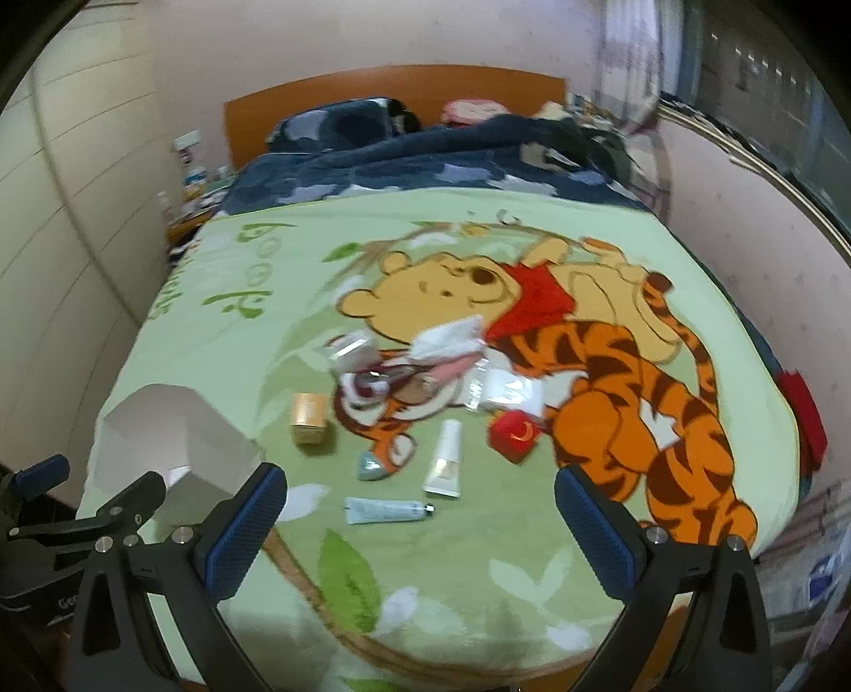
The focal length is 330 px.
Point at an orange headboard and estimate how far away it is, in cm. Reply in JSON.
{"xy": [424, 87], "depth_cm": 121.9}
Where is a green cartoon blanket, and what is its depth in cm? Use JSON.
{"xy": [663, 400], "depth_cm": 46.9}
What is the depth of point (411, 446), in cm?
45.1
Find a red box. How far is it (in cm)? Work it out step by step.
Pixel: (512, 433)
Edge pixels: (499, 452), (527, 414)
Apparent size = sqrt((527 - 499)^2 + (452 - 414)^2) = 47 px
True size ≈ 6.3 cm
Depth = focal length * true size / apparent size = 330 * 6.3 / 47 = 44.2 cm
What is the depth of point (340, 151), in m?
1.227
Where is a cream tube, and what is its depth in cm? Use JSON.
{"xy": [361, 510], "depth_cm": 39.5}
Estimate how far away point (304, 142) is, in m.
1.289
